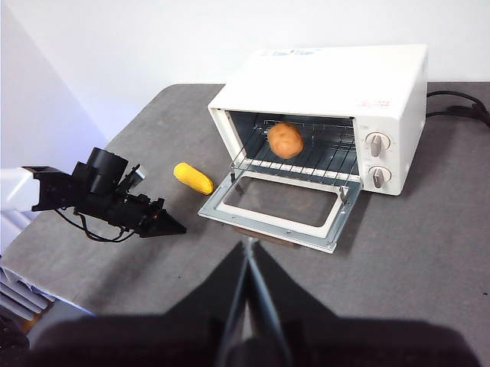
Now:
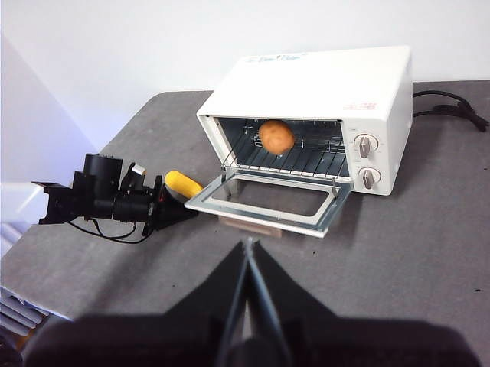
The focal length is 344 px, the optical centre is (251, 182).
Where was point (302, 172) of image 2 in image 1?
[314, 169]
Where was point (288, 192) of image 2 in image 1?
[296, 188]
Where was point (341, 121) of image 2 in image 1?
[353, 119]
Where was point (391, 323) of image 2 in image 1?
on the gripper
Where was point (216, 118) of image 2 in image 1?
[227, 112]
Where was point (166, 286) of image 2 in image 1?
[172, 277]
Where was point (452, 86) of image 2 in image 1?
[467, 86]
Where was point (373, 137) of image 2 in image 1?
[385, 135]
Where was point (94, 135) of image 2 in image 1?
[104, 124]
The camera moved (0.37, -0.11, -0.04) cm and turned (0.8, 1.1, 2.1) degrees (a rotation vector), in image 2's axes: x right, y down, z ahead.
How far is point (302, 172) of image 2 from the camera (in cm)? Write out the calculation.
Same point in image 1: (314, 169)
Lens distortion: small
With the camera's turn undone = (314, 169) rotated by (-0.8, -1.1, -2.1) degrees = (307, 172)
Disparity in x = 307 − 302 = 5 px, too small to triangulate
Estimated depth ≈ 69.5 cm
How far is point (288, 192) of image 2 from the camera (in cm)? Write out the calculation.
Same point in image 1: (296, 188)
Lens distortion: small
With the camera's turn undone = (296, 188) rotated by (-0.8, -1.1, -2.1) degrees = (290, 191)
Disparity in x = 290 − 288 = 2 px, too small to triangulate
Estimated depth ≈ 73.7 cm
